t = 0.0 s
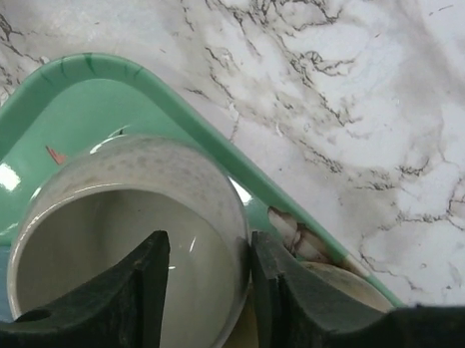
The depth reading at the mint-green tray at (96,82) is 7.8 inches.
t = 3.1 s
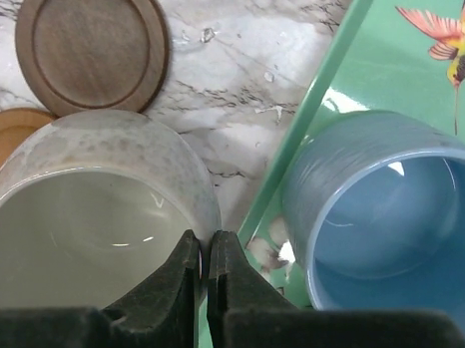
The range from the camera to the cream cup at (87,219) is 7.1 inches.
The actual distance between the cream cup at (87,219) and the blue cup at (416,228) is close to 7.1 inches.
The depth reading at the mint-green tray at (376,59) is 8.5 inches.
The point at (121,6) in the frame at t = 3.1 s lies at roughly 8.5 inches from the camera.
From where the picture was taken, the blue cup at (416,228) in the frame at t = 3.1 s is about 9.0 inches away.
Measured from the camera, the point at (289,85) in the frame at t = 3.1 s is 8.9 inches away.
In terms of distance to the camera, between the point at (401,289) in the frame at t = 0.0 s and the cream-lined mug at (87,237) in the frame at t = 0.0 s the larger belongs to the point at (401,289) in the frame at t = 0.0 s.
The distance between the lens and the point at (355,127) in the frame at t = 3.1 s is 7.9 inches.
